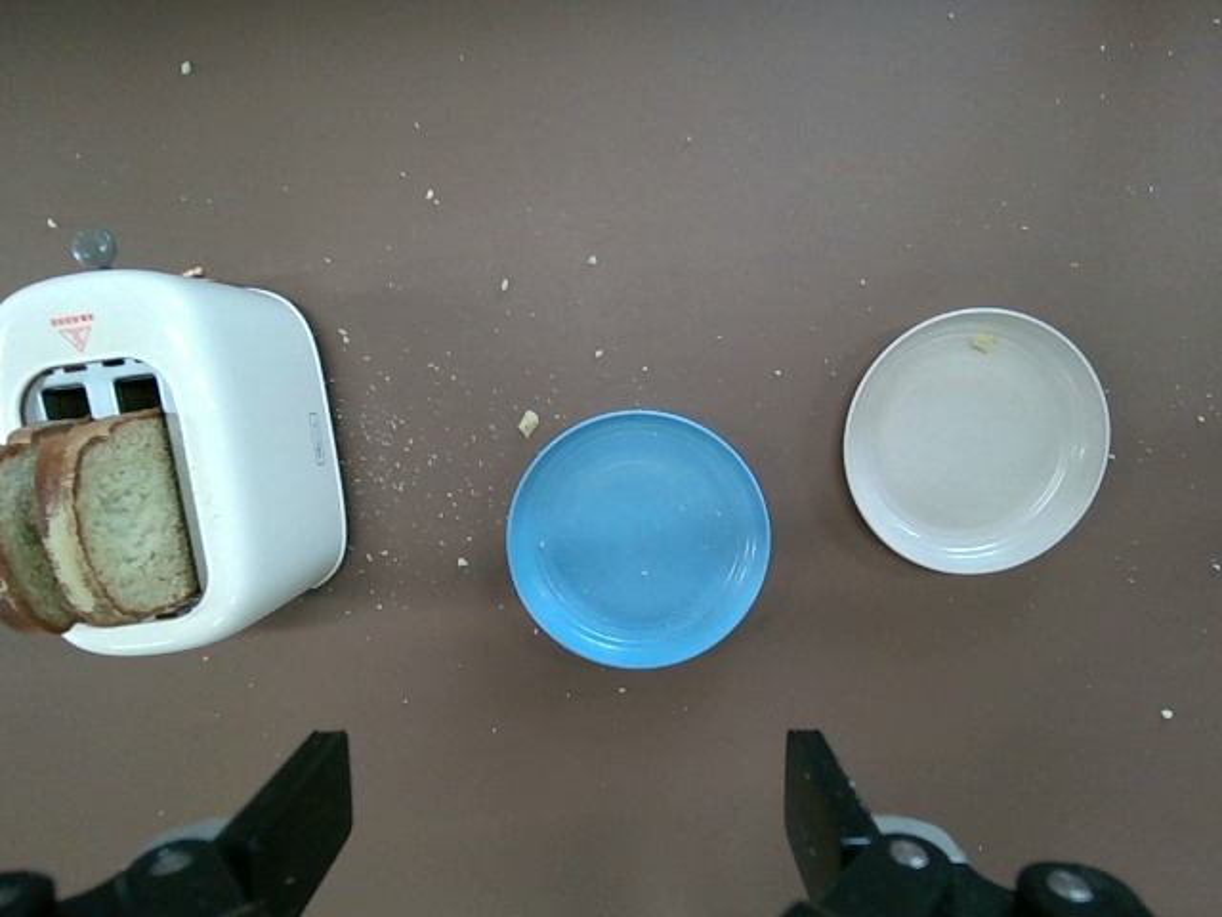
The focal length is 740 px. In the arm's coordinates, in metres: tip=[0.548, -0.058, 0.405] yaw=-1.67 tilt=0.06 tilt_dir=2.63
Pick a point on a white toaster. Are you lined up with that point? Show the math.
White toaster: pixel (260, 440)
Where the gripper would land: (617, 472)
Gap right in the image ≈ -0.215 m
Gap up in the image ≈ 0.041 m
Image right, in the arm's axes = (cos(yaw), sin(yaw)) = (cos(-1.67), sin(-1.67)) = (-0.099, -0.995)
Image up, in the arm's axes = (-sin(yaw), cos(yaw)) = (0.995, -0.099)
Move = gap right · image right + gap up · image up = -0.215 · (-0.099, -0.995) + 0.041 · (0.995, -0.099) = (0.062, 0.210) m
New position = tip + move = (0.548, -0.058) + (0.062, 0.210) = (0.610, 0.152) m
Length of the move = √(0.062² + 0.210²) = 0.219 m
Lined up (within 0.02 m)? 0.219 ≥ 0.02, so no
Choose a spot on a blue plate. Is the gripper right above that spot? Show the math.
Blue plate: pixel (638, 539)
Where the gripper would land: (617, 472)
Gap right in the image ≈ 0.015 m
Gap up in the image ≈ -0.053 m
Image right, in the arm's axes = (cos(yaw), sin(yaw)) = (cos(-1.67), sin(-1.67)) = (-0.099, -0.995)
Image up, in the arm's axes = (-sin(yaw), cos(yaw)) = (0.995, -0.099)
Move = gap right · image right + gap up · image up = 0.015 · (-0.099, -0.995) + (-0.053) · (0.995, -0.099) = (-0.054, -0.010) m
New position = tip + move = (0.548, -0.058) + (-0.054, -0.010) = (0.494, -0.068) m
Length of the move = √((-0.054)² + (-0.010)²) = 0.055 m
Lined up (within 0.02 m)? 0.055 ≥ 0.02, so no
